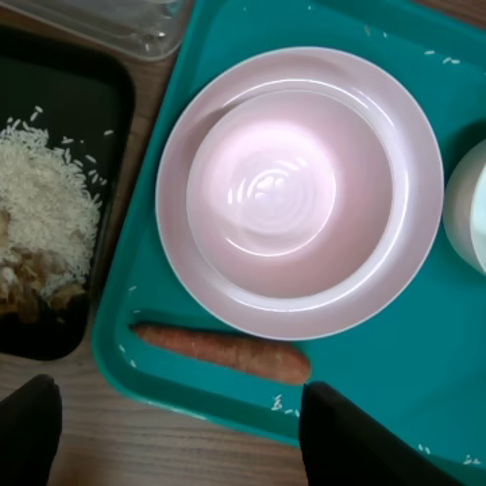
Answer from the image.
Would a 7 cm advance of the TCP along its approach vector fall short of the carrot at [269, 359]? Yes.
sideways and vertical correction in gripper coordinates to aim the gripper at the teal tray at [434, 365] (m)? 0.189 m to the right, 0.154 m down.
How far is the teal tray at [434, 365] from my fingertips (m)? ~0.305 m.
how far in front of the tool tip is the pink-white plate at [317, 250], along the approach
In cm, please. ~19.2 cm.
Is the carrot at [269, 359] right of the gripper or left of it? Right.
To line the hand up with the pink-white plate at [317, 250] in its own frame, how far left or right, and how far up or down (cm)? 9.1 cm to the right, 6.1 cm down.
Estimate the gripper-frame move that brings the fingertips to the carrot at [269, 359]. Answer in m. 0.059 m to the right, 0.126 m down, 0.159 m forward.
